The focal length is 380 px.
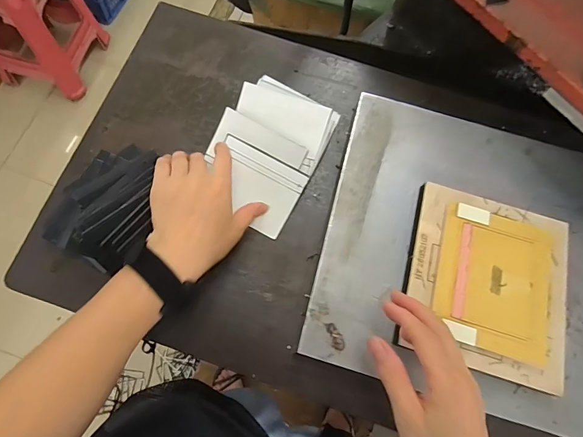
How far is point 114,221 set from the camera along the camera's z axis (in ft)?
1.224

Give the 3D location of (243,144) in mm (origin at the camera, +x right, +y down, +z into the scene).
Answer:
(-57, -88, 441)

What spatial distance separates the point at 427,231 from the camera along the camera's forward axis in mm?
415

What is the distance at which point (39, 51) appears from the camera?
1371 mm

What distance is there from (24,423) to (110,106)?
35.8 centimetres

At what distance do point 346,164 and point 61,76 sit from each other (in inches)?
60.43

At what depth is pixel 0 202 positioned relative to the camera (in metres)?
1.304

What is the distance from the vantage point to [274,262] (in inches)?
17.15

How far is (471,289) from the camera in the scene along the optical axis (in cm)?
39.9

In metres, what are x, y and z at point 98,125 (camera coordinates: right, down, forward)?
(-0.242, -0.118, 0.454)

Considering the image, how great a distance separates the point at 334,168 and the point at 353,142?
0.131 feet

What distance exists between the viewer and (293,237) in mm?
445

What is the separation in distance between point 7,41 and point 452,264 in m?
1.895

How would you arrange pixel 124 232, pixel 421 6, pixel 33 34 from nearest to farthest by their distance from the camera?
pixel 124 232
pixel 421 6
pixel 33 34

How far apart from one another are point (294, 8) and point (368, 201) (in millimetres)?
908

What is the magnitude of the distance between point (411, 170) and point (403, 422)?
26.9cm

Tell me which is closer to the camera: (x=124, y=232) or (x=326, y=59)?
(x=124, y=232)

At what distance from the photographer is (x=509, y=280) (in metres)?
0.401

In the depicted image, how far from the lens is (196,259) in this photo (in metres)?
0.315

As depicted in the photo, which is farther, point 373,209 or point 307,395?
point 373,209

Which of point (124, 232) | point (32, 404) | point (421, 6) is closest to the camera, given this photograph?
point (32, 404)

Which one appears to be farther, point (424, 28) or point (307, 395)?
point (424, 28)

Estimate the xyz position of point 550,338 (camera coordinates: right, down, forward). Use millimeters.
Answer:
(253, 117, 397)
